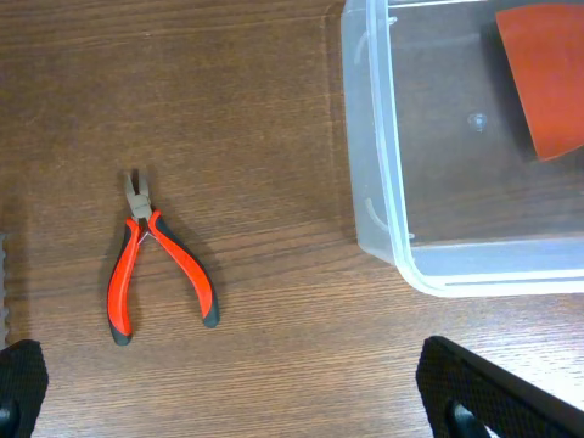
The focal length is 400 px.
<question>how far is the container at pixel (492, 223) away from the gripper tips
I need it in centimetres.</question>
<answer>The fingertips are 23.8 cm from the container at pixel (492, 223).</answer>
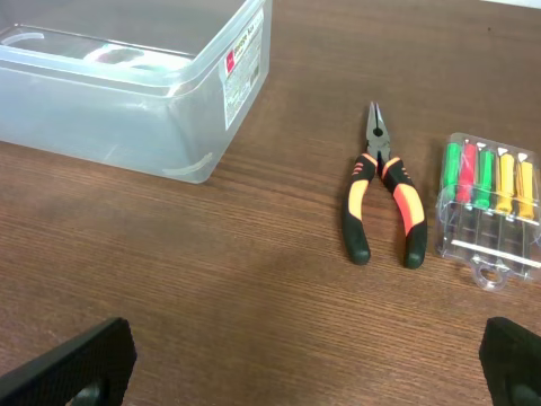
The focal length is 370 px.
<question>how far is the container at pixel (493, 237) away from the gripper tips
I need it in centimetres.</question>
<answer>The fingertips are 19.4 cm from the container at pixel (493, 237).</answer>
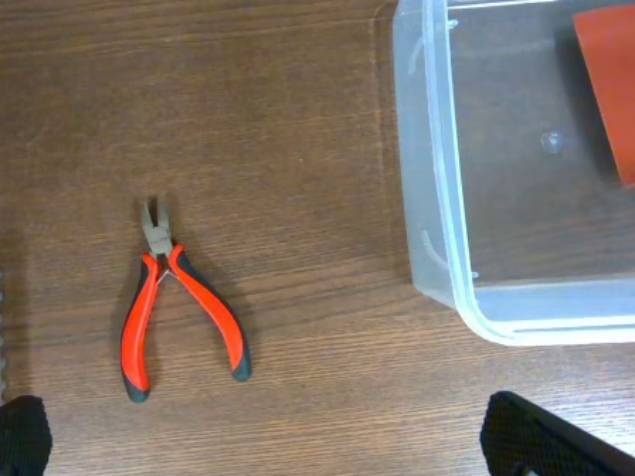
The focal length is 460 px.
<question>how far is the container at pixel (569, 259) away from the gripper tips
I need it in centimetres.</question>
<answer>The fingertips are 23.8 cm from the container at pixel (569, 259).</answer>
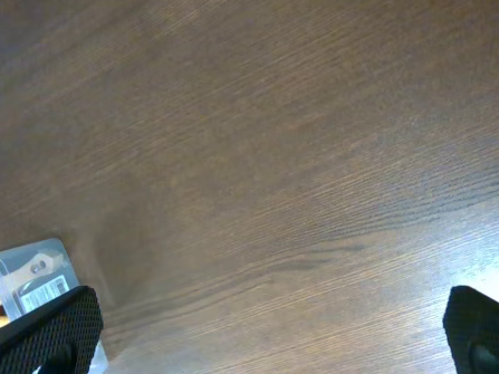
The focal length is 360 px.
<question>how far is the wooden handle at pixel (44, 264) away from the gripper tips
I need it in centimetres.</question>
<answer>The fingertips are 36.1 cm from the wooden handle at pixel (44, 264).</answer>
